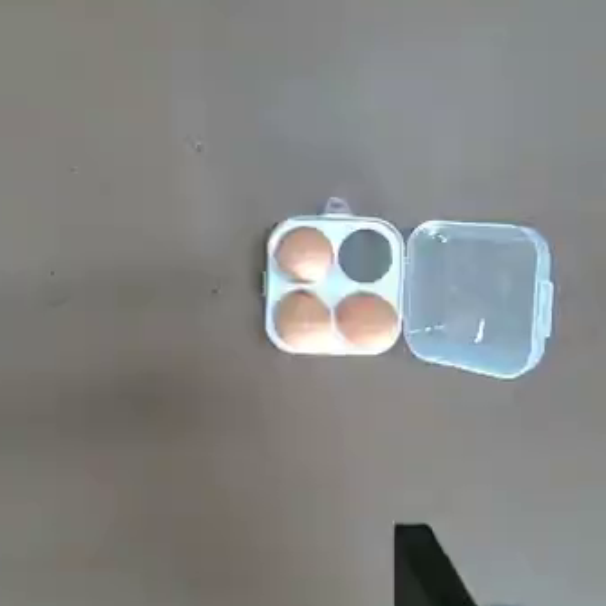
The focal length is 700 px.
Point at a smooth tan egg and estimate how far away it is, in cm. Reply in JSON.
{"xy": [304, 328], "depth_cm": 51.7}
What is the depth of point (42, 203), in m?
0.560
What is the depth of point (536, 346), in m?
0.448
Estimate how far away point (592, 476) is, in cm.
56.2
